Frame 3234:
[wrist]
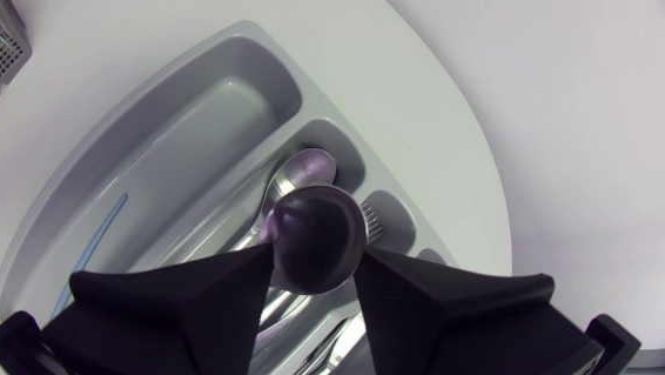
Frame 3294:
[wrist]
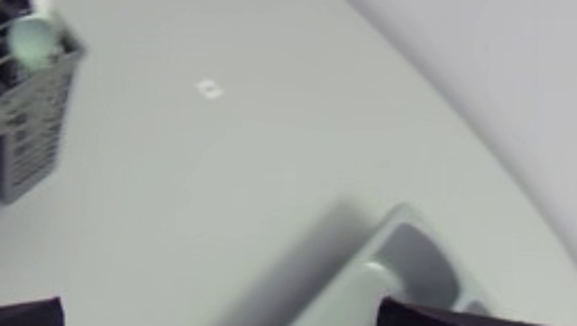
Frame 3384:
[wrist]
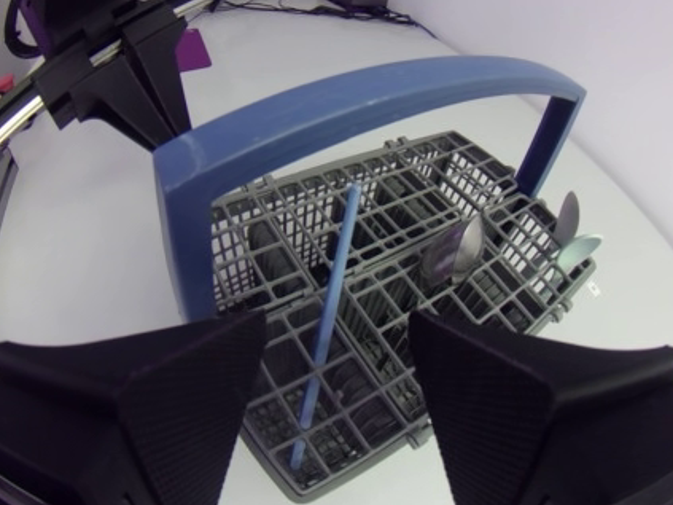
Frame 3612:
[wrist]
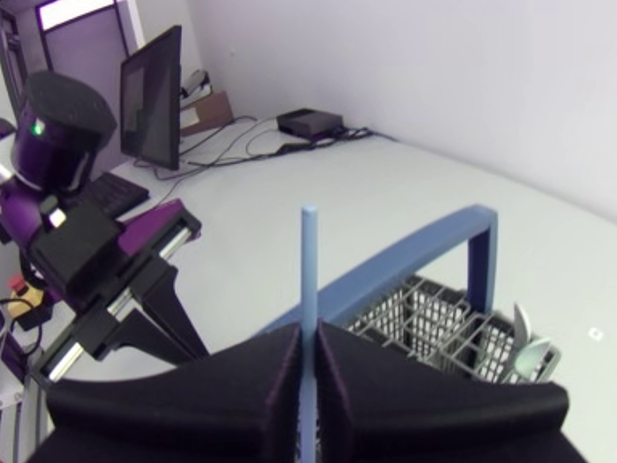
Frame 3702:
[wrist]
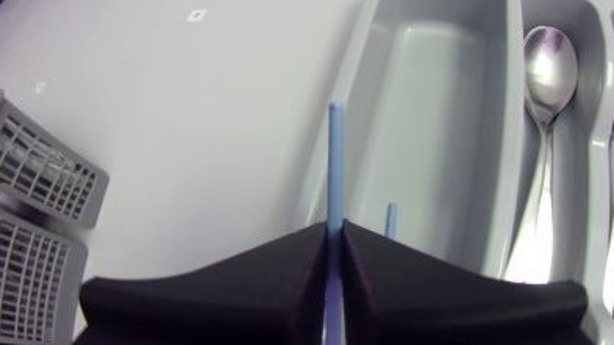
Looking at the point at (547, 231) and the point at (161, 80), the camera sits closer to the point at (547, 231).
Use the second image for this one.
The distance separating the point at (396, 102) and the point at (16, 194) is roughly 39.2 cm.
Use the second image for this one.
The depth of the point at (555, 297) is 51.3 cm.
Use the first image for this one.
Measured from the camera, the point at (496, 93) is 32.3 cm away.
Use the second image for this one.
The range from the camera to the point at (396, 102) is 54.3 cm.
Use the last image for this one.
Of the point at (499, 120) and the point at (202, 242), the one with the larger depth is the point at (202, 242).
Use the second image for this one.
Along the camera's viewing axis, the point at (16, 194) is 29.5 cm out.
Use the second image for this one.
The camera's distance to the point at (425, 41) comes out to 59.3 cm.
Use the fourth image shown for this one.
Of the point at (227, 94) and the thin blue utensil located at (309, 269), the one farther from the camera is the point at (227, 94).
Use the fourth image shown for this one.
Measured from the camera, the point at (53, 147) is 16.3 cm away.
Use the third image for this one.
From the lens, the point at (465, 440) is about 7.7 cm away.
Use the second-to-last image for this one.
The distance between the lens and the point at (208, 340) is 43.6 cm.
